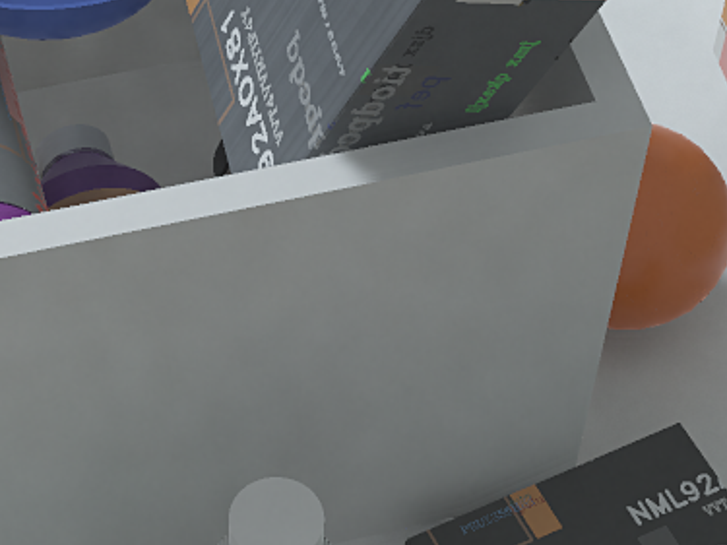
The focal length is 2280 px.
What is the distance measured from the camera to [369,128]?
69.5 cm

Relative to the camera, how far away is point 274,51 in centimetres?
72.1

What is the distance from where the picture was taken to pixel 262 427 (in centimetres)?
78.2

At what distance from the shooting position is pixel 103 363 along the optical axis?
724 millimetres

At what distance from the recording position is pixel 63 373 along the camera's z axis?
0.722 m

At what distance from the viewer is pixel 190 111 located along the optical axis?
0.981m

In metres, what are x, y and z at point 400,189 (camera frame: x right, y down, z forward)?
(0.011, -0.025, 0.693)

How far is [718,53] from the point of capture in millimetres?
1010

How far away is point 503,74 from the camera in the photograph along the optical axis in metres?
0.686

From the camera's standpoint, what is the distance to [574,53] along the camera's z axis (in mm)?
720
